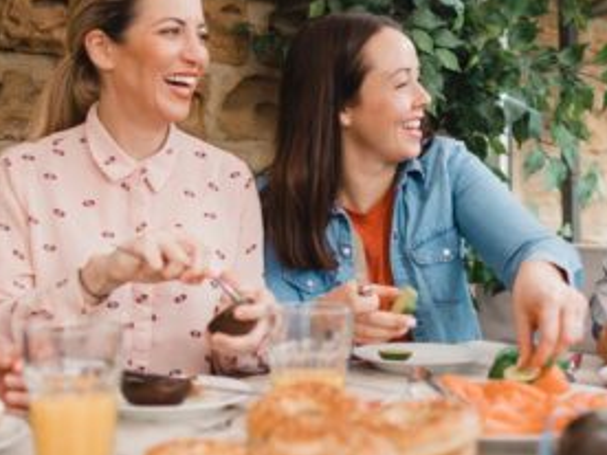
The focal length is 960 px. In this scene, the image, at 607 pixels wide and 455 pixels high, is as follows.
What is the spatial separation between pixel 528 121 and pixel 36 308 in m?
1.97

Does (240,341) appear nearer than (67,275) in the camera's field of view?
Yes

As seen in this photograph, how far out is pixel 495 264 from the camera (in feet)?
6.93

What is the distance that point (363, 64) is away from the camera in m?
2.36

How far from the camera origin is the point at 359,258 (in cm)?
235

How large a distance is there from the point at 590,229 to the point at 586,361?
7.11 ft

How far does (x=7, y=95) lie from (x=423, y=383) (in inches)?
64.4

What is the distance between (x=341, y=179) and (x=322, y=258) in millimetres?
285

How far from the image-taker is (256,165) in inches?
123

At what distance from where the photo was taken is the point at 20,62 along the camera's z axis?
8.41 ft

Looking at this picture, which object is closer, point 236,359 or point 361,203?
point 236,359

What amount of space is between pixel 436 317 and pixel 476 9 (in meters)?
1.18

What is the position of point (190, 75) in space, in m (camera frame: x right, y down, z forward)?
(-0.24, -0.32, 1.99)

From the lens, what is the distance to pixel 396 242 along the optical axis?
90.9 inches

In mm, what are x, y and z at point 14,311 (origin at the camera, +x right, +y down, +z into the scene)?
(-475, 136, 1592)

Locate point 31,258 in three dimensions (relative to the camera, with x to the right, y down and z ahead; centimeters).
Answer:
(-50, 6, 179)

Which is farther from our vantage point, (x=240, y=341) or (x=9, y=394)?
(x=240, y=341)

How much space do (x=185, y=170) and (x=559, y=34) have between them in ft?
7.23

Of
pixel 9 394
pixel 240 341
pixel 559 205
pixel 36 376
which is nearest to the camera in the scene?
pixel 36 376

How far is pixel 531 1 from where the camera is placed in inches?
122

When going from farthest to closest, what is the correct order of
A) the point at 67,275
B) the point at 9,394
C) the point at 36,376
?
the point at 67,275
the point at 9,394
the point at 36,376

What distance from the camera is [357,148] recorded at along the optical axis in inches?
95.7

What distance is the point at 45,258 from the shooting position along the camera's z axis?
5.90 ft
